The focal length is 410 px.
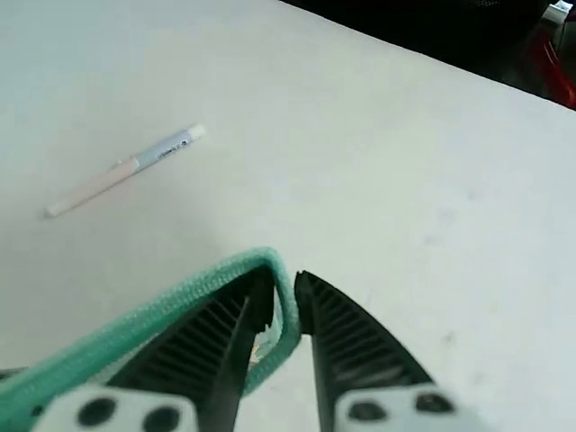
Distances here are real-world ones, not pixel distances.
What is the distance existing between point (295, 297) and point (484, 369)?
24.0 cm

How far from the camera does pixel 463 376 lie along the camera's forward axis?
0.296 metres

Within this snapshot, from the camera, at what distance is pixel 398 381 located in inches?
3.25

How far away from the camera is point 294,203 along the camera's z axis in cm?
33.0

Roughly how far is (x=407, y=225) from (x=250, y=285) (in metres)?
0.234

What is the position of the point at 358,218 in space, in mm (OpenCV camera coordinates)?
(61, 7, 329)

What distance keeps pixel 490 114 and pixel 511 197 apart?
3.05 inches

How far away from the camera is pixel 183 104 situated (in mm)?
354

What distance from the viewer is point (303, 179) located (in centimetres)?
33.7

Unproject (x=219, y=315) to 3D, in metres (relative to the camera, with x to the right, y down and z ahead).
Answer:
(-0.017, 0.028, 0.109)

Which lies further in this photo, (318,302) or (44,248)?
(44,248)

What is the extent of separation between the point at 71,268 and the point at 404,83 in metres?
0.315

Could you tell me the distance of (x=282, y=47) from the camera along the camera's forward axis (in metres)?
0.377

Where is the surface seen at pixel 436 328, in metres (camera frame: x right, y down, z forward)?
(0.115, 0.088, 0.306)

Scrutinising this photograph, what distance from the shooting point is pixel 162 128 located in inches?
13.63

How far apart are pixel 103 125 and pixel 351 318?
0.307 metres

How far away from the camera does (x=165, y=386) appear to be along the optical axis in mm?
82

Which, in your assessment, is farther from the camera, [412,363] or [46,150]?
[46,150]

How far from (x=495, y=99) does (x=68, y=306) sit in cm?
38.9

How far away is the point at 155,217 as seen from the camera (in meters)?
0.320

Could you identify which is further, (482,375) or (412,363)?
(482,375)
